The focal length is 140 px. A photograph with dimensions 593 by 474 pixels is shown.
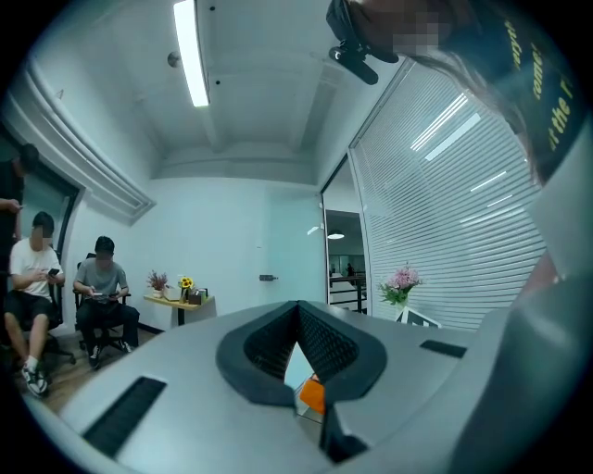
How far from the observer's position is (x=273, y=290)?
1.728m

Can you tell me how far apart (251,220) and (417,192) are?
6.069ft

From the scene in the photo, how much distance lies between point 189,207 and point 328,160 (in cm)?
223.1

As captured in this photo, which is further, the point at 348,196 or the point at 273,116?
the point at 348,196

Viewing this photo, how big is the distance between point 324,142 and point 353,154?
1044mm

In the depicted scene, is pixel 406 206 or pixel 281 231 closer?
pixel 406 206

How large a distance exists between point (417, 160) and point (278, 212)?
67.34 inches

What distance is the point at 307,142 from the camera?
100.55 inches

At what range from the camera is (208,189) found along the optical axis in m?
1.942

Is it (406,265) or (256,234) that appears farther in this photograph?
(256,234)

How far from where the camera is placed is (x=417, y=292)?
1.947 ft

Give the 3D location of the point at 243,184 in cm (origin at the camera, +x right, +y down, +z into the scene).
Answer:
(-84.5, -80.1, 205.7)

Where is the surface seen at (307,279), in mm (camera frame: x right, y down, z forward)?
(139, 590, 1822)

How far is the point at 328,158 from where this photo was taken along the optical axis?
75.07 inches

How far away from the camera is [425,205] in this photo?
1.941 ft

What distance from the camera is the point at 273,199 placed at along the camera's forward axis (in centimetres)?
205.8

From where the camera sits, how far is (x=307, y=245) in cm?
194.3

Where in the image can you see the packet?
(314, 396)
